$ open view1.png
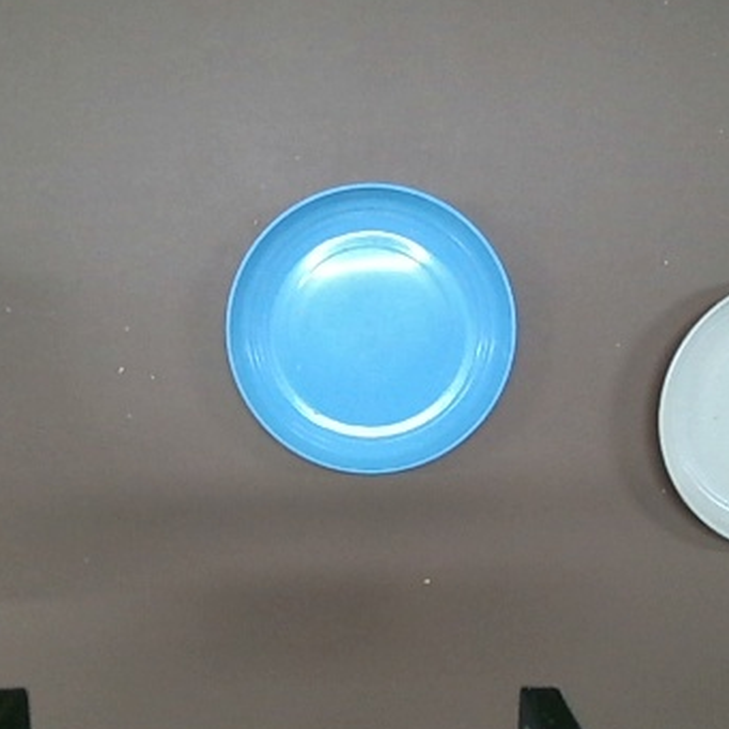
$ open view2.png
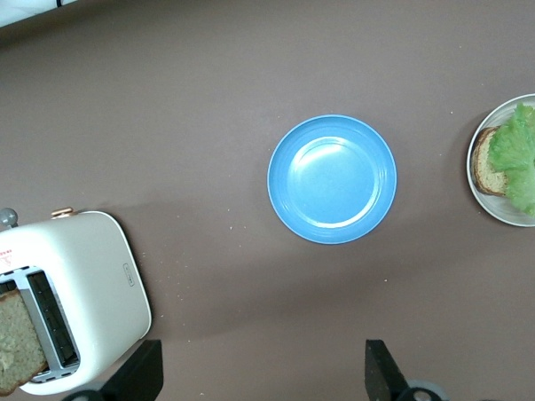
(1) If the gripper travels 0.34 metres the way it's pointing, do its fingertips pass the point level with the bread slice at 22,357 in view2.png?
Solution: Yes
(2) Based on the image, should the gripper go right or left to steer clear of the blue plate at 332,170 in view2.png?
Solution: Left
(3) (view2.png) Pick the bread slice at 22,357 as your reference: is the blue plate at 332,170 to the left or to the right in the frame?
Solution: Right
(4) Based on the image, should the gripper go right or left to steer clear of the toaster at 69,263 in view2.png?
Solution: Right
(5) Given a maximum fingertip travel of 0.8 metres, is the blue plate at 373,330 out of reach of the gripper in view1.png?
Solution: No
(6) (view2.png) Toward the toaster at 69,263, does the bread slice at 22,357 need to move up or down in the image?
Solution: Up
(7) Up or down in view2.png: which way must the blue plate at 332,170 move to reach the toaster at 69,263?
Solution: Down
